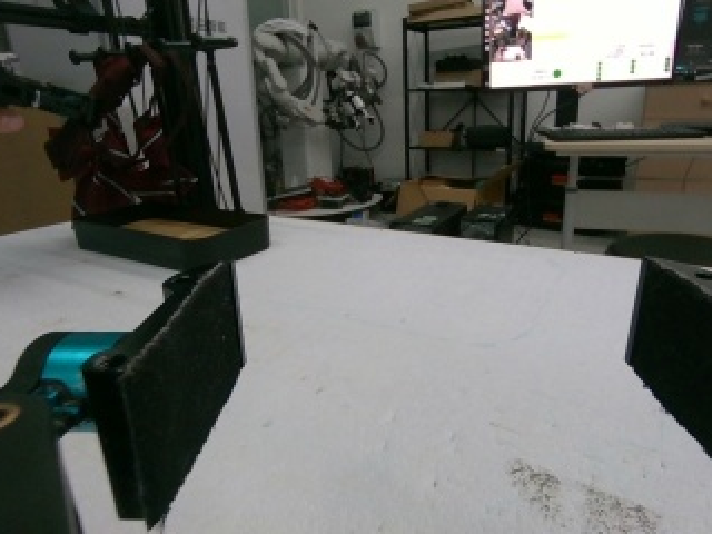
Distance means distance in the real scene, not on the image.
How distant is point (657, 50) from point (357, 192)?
2.051 meters

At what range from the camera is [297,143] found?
312.9 centimetres

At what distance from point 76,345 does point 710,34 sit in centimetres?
192.5

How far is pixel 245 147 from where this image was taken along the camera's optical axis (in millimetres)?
2352

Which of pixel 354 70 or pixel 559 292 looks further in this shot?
pixel 354 70

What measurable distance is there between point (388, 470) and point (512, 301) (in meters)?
0.179

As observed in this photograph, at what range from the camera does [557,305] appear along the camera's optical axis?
318mm

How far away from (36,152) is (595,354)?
6.258 feet

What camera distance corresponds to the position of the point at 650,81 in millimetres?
1494

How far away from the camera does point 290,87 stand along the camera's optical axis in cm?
291.8

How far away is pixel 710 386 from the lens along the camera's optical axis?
0.078m

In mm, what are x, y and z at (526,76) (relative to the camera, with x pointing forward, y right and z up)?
(1607, 581, 648)

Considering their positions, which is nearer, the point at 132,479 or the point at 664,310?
the point at 132,479

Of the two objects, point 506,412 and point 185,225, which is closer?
point 506,412

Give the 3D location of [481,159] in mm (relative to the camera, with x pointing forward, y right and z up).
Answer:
(3227, 854, 731)

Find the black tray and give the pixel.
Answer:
(174, 236)

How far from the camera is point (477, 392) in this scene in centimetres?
23.0

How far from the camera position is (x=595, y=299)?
0.325 meters
